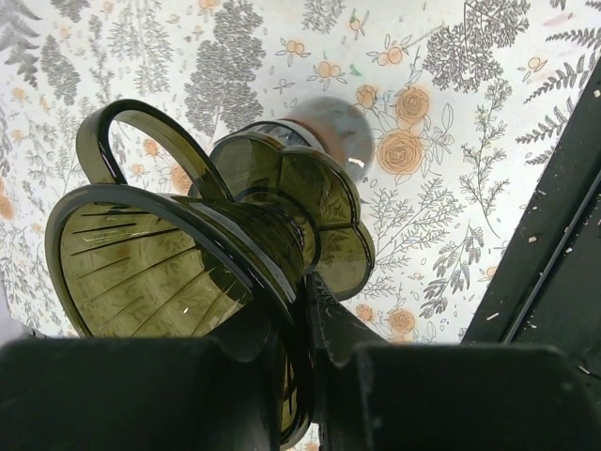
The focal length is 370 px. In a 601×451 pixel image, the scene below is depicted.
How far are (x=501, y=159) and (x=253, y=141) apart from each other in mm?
236

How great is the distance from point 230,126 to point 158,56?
4.12 inches

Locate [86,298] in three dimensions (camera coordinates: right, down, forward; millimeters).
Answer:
(-84, 27, 141)

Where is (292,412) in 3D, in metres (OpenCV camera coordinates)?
(-0.003, 0.052, 0.103)

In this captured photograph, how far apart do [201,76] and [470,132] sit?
0.258 meters

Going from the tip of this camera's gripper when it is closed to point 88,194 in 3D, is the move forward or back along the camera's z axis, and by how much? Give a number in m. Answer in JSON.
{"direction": "back", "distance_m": 0.047}

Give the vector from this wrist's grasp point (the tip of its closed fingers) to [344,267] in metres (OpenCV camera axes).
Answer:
(0.020, -0.003, 0.010)

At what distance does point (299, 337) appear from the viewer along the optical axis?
0.314 ft

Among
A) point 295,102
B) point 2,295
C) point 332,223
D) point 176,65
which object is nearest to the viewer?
point 332,223

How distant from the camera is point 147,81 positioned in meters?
0.389

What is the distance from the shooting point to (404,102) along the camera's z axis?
308mm

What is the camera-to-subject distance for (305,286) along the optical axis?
0.409 feet

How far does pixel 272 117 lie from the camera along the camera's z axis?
1.163 ft

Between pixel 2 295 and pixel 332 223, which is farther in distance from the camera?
pixel 2 295

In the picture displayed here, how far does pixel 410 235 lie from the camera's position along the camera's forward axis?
1.139 ft

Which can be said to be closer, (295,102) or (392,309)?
(295,102)

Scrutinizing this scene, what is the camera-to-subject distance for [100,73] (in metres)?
0.407

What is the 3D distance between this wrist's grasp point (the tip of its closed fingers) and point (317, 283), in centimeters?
2.3

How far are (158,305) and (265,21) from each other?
0.275 meters

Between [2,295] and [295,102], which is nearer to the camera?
[295,102]

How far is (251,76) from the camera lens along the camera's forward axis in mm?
347

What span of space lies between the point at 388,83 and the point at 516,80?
9.6 centimetres

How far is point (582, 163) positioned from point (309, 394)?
0.297 m

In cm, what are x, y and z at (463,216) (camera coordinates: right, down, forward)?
(14.4, -1.1, 32.4)

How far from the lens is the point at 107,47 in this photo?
39.2 centimetres

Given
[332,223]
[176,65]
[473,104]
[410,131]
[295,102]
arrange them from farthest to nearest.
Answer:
[176,65], [295,102], [410,131], [473,104], [332,223]

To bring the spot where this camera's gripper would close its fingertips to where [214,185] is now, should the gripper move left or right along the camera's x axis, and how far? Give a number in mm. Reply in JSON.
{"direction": "left", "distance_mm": 30}
